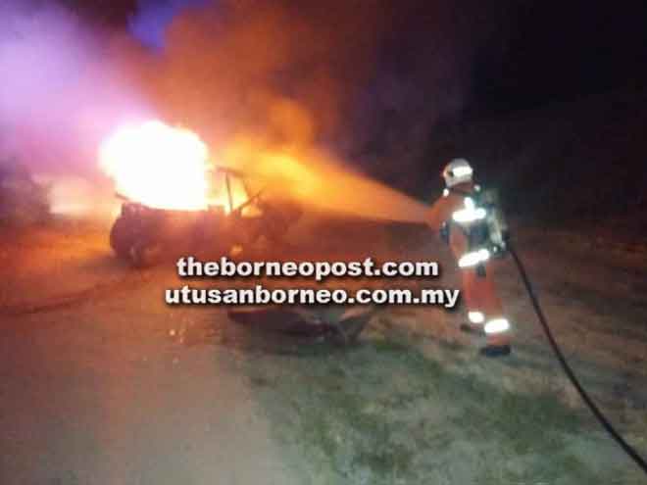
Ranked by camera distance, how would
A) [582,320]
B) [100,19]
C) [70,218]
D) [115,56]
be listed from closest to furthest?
[582,320] → [70,218] → [115,56] → [100,19]

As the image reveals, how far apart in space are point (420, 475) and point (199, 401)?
194 centimetres

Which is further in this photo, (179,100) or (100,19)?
(100,19)

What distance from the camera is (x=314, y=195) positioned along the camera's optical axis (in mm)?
16922

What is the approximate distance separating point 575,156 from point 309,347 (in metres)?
11.3

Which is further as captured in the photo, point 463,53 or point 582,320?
point 463,53

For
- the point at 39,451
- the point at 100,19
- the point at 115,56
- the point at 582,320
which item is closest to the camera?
the point at 39,451

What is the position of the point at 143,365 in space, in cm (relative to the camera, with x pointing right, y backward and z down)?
(-165, -604, 114)

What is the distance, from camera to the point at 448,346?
6.71 meters

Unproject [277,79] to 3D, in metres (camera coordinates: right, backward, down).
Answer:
(-1.25, -17.95, -4.45)

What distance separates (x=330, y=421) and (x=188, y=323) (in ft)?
9.45

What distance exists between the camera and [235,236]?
1077 cm

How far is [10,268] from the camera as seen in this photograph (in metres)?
10.2

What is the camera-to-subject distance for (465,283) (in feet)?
22.4

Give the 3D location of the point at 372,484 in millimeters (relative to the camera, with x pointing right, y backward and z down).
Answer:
(311, -4207, 1550)

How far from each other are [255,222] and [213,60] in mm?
7685

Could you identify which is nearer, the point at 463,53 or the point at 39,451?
the point at 39,451

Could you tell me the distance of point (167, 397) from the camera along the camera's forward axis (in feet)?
17.6

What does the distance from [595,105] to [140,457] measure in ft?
52.0

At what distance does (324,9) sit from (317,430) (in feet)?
50.9

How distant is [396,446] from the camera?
4.67 m

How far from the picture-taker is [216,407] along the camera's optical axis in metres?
5.23

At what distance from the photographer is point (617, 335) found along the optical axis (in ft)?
23.1
